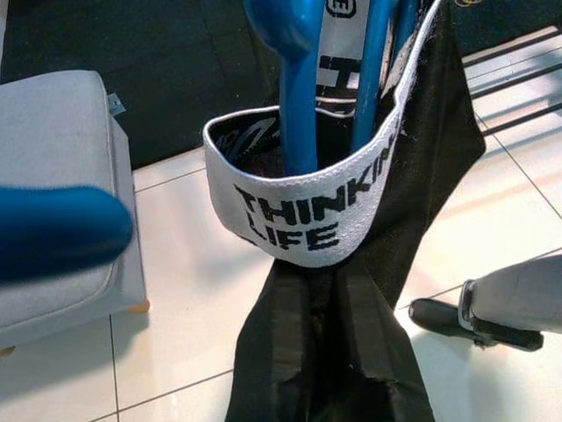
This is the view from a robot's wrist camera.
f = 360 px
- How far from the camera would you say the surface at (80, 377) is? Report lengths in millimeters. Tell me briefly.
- Measured from the camera, the surface at (80, 377) is 758 mm away.
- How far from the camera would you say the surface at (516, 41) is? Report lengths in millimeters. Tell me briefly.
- Measured from the camera, the surface at (516, 41) is 1035 mm away.
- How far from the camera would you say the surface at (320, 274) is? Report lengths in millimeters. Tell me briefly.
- Measured from the camera, the surface at (320, 274) is 83 mm away.
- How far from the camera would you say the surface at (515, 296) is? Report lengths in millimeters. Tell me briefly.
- Measured from the camera, the surface at (515, 296) is 453 mm away.
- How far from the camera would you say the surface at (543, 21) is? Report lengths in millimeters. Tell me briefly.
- Measured from the camera, the surface at (543, 21) is 1060 mm away.
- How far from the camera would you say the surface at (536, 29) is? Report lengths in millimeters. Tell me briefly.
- Measured from the camera, the surface at (536, 29) is 1049 mm away.
